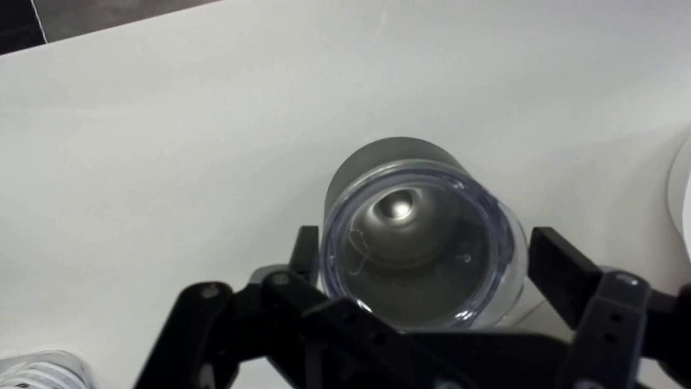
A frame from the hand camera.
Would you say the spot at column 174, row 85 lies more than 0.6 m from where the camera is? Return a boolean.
false
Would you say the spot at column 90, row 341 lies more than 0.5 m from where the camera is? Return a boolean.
false
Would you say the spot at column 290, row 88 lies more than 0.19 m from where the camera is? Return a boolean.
true
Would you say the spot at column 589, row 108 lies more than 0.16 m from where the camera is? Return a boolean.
true
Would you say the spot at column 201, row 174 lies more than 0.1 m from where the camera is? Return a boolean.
true
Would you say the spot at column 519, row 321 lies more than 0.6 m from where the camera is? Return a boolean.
false
